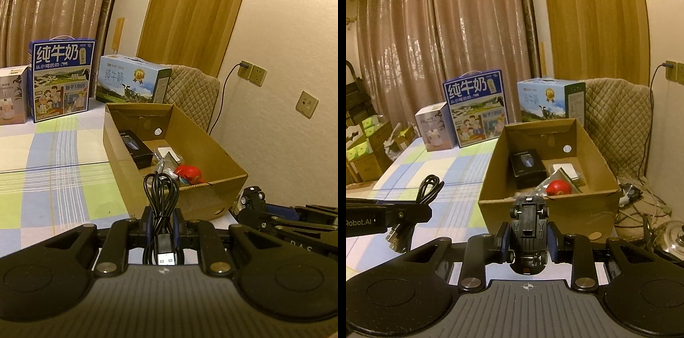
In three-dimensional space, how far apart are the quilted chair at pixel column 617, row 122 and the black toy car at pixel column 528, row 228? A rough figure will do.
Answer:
868 mm
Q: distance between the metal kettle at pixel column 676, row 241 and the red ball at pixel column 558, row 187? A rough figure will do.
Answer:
452 mm
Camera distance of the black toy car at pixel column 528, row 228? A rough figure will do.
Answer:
131 mm
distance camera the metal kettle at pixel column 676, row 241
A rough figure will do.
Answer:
403 mm
